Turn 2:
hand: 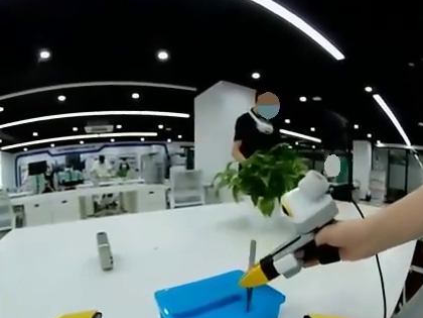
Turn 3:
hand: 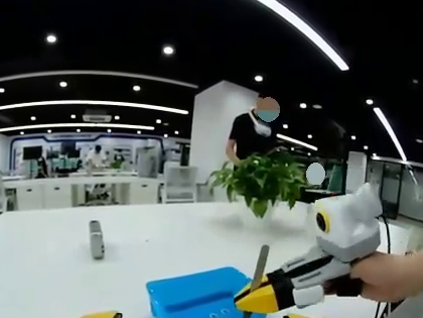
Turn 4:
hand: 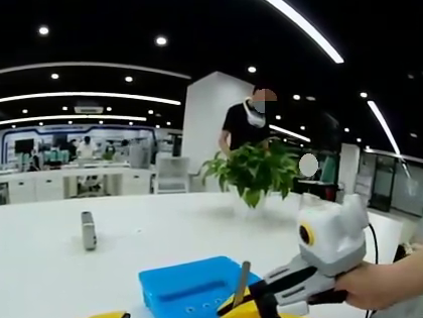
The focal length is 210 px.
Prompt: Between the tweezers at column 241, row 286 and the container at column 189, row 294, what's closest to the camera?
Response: Should be the tweezers.

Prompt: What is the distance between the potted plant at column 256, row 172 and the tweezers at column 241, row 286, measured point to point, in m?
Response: 0.58 meters

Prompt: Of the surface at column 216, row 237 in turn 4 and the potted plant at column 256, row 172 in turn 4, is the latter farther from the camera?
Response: Yes.

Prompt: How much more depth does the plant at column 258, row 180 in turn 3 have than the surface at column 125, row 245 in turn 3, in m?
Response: The plant at column 258, row 180 in turn 3 is farther by 0.20 meters.

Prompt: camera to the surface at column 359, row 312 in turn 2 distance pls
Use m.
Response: I'd estimate 0.23 meters.

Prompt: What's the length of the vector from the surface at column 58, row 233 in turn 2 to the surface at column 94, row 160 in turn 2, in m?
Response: Approximately 4.86 meters.

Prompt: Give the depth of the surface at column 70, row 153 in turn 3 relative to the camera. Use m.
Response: Roughly 4.62 meters from the viewpoint.

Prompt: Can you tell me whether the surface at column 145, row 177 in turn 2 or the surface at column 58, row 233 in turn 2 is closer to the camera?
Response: The surface at column 58, row 233 in turn 2 is in front.

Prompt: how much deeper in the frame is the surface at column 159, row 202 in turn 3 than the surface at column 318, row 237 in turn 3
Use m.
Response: About 2.60 meters.

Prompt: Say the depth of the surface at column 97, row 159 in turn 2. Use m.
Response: About 4.93 meters.

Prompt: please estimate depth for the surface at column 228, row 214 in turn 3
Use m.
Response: The camera is 1.05 meters from the surface at column 228, row 214 in turn 3.

